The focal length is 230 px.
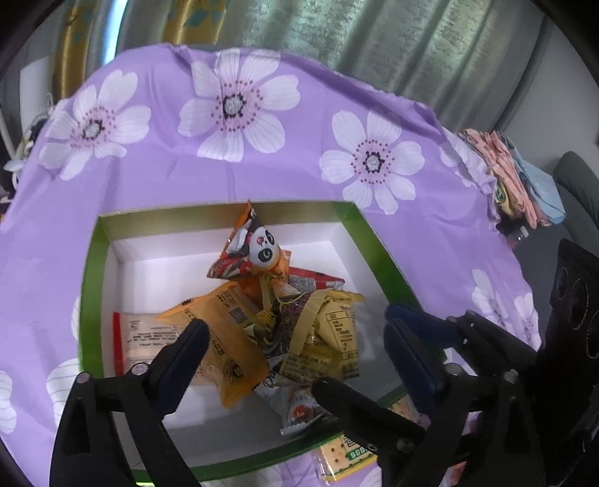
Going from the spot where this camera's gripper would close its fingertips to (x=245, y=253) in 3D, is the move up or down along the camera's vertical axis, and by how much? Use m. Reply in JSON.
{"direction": "up", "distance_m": 0.037}

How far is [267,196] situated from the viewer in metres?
0.329

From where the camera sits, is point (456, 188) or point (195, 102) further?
point (456, 188)

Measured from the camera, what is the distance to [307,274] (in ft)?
0.819

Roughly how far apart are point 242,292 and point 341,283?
0.108 m

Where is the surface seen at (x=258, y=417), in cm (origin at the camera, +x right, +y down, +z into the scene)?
(-3.2, 13.2, 15.4)

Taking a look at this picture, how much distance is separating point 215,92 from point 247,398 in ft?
1.402

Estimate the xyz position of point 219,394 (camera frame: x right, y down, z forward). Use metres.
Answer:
(-0.056, 0.100, 0.138)

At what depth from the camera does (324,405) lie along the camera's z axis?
88 millimetres

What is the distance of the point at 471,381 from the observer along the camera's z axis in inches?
2.03

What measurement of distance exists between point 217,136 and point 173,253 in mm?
262

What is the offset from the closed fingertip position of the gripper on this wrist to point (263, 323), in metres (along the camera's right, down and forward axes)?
(-0.024, 0.014, 0.032)

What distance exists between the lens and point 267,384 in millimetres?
157

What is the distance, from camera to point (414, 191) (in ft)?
1.498

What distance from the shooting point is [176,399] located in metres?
0.068

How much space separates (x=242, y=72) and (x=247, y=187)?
8.75 inches

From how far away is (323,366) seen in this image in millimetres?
118

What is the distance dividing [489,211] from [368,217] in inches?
19.99

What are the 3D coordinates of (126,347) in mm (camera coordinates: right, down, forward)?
(-142, 75, 142)

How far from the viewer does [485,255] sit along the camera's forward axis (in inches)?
19.55

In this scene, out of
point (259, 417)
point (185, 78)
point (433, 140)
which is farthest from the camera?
point (433, 140)

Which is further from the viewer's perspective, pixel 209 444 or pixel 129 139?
pixel 129 139

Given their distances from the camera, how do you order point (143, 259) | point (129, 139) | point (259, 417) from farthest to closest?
point (129, 139) > point (143, 259) > point (259, 417)

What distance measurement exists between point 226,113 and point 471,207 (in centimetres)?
59.2

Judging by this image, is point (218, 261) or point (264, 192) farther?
point (264, 192)

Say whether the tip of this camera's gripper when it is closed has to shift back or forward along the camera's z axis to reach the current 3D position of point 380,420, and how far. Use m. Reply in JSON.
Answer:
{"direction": "back", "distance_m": 0.063}

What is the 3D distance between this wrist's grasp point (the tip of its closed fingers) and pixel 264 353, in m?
0.049
